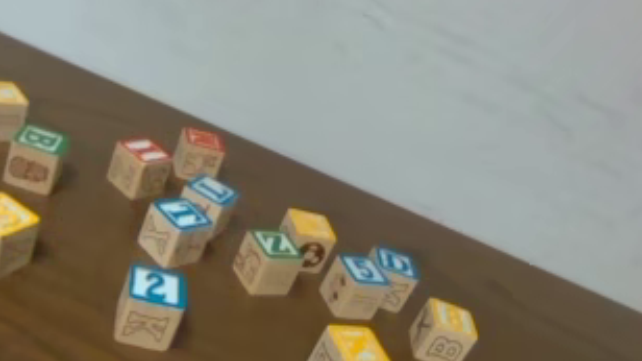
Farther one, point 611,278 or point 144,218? point 611,278
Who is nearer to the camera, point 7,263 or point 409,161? point 7,263
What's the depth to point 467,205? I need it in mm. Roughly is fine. roughly 637 mm
